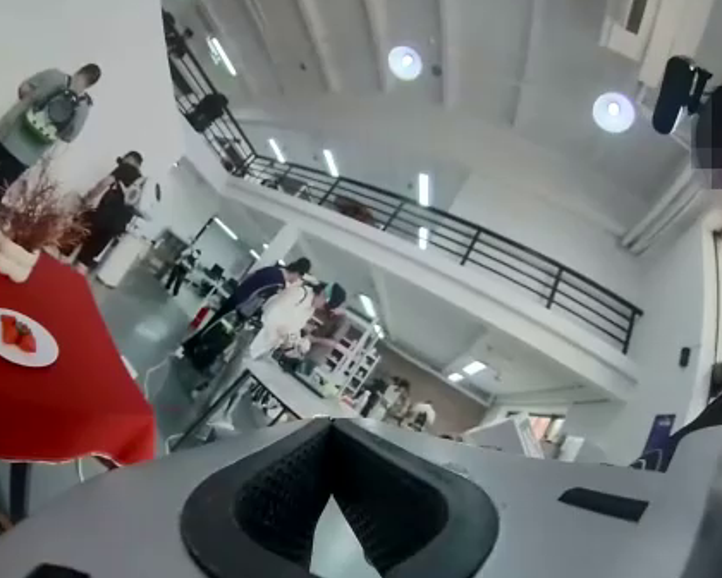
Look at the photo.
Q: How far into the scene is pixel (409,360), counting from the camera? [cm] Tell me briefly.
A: Roughly 558 centimetres from the viewpoint.
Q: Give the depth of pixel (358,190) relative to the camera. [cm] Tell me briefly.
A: Roughly 438 centimetres.
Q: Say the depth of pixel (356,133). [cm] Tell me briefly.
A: It's roughly 455 centimetres from the lens.
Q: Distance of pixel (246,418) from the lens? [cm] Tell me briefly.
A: 228 centimetres, roughly.
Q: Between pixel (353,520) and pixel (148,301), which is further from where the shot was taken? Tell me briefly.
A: It would be pixel (148,301).
